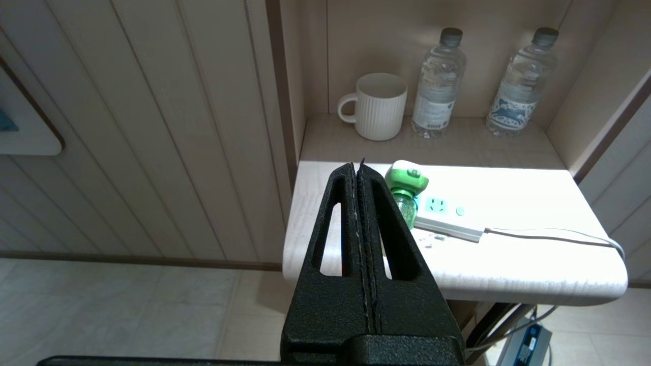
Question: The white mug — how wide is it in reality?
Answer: 11.4 centimeters.

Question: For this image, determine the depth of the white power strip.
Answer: 47.7 centimeters.

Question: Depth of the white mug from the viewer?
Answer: 57.5 centimeters.

